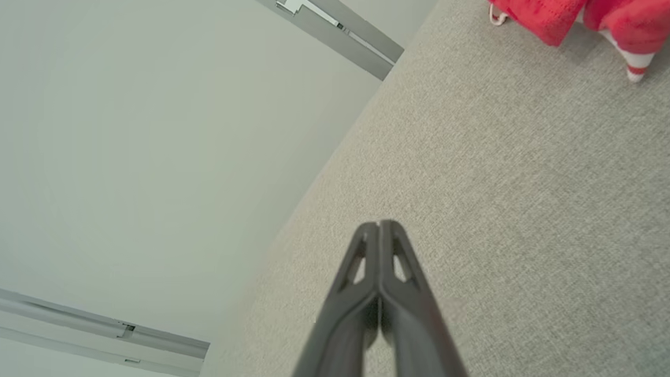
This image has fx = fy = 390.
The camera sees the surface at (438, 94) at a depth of 302 mm.
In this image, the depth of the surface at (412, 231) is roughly 257 mm.
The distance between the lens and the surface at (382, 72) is 751 mm.
